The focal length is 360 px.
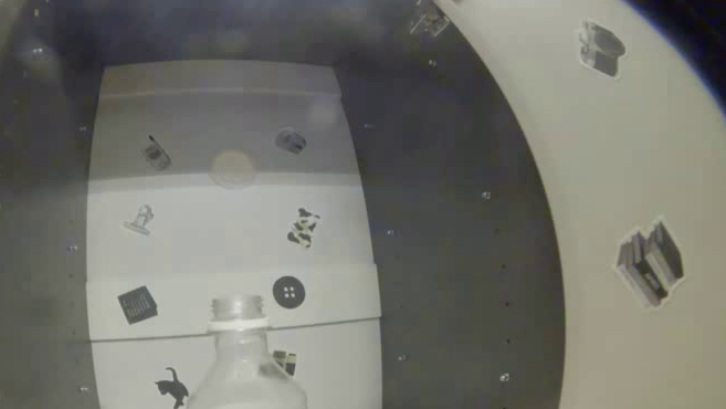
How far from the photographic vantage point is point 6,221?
14.5cm

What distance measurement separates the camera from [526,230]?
0.259 m

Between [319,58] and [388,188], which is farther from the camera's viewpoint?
[319,58]

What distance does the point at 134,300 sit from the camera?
32.0 cm

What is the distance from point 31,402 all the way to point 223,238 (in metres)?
0.300

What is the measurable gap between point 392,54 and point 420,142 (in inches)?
5.63

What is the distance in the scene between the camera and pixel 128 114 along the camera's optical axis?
412 mm

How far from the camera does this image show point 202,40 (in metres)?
0.447

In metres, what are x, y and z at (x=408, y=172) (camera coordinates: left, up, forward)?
(-0.054, 0.043, 0.415)

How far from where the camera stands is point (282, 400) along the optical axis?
0.134m

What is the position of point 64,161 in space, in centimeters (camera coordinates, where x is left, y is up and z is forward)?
(29.3, 7.2, 26.8)

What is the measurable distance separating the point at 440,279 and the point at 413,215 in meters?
0.089

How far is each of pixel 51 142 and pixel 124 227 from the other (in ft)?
0.524

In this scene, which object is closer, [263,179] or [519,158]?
[519,158]

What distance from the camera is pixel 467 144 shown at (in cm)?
32.2

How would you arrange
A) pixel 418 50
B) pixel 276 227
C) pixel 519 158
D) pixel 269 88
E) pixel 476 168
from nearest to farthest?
pixel 519 158
pixel 476 168
pixel 418 50
pixel 276 227
pixel 269 88

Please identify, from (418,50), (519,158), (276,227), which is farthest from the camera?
(276,227)

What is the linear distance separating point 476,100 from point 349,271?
11.23 inches

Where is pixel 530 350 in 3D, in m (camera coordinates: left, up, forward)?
(-0.143, -0.113, 0.236)

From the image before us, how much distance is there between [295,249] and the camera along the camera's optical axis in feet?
1.418

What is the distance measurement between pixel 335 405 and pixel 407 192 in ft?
1.013

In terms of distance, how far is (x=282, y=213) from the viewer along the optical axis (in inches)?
17.49

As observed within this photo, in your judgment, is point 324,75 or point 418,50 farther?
point 324,75
